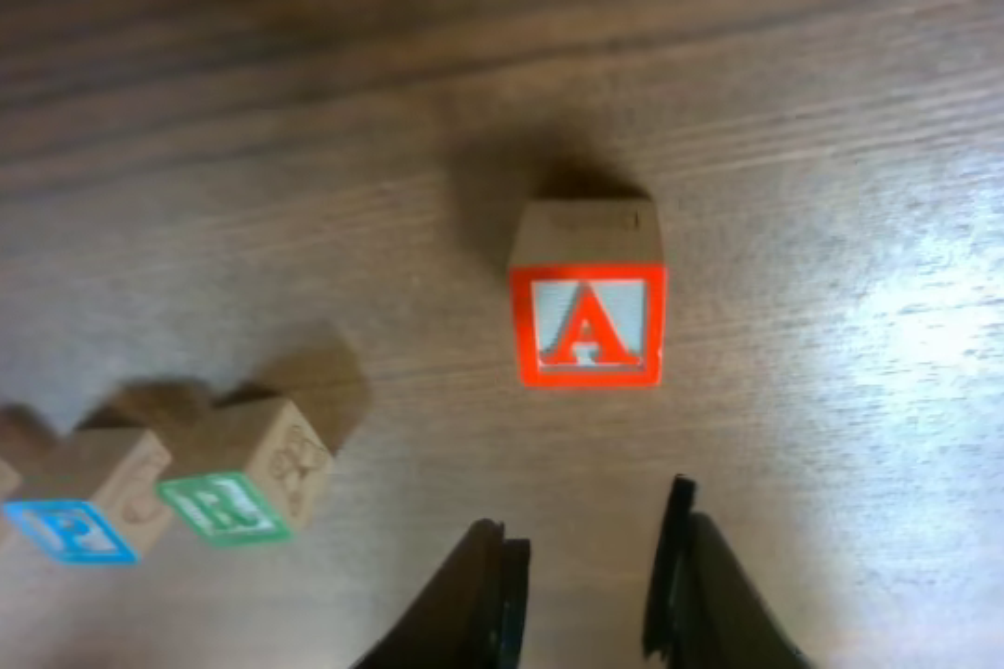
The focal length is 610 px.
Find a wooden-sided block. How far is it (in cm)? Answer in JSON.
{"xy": [242, 485], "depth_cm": 15.9}
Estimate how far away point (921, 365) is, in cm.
15.6
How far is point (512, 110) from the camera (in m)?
0.13
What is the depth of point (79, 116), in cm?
13.5
